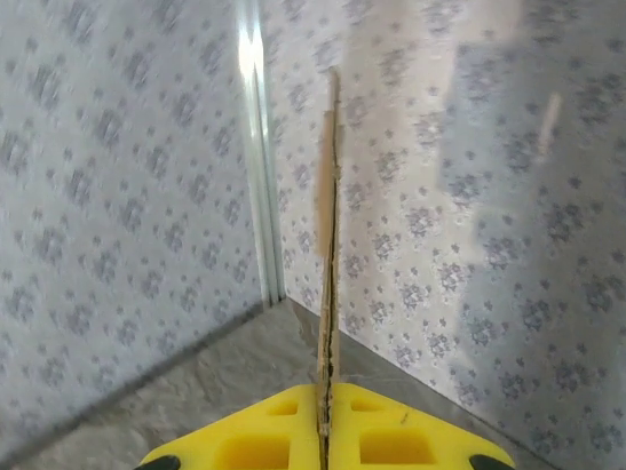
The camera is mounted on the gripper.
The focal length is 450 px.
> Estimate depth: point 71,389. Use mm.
Its depth is about 695 mm.
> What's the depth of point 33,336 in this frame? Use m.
It's 0.623 m away.
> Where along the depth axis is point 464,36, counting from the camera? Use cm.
Estimated at 46.8 cm.
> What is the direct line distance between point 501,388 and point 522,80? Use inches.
Roughly 16.3 in.
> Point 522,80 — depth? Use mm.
It's 443 mm away.
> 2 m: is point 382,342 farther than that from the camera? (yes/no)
No.
